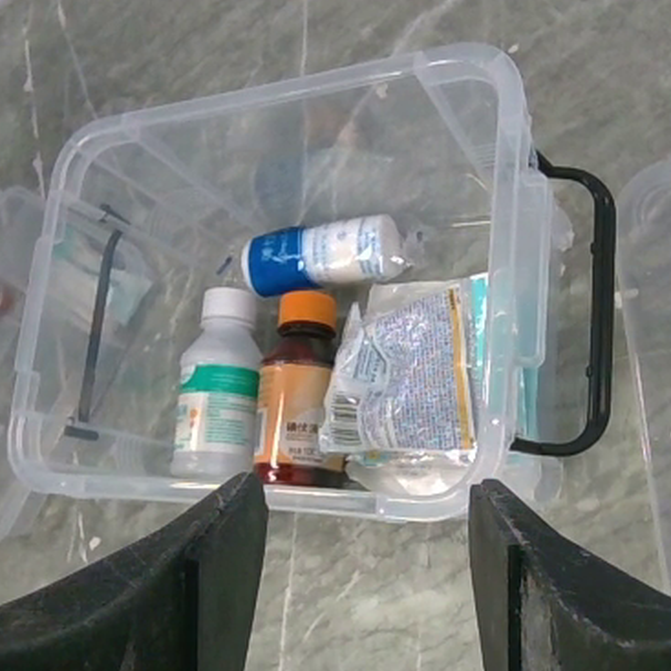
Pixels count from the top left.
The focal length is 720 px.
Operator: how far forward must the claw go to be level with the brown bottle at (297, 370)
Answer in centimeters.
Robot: 14.9 cm
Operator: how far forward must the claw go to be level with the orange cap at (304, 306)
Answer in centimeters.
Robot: 18.4 cm
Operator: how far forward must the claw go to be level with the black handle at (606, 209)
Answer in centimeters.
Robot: 14.7 cm
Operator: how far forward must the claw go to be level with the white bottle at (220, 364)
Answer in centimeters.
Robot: 16.4 cm
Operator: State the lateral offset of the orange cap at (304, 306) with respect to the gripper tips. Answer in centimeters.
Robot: Left: 4.2 cm
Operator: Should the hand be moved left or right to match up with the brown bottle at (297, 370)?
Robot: Left
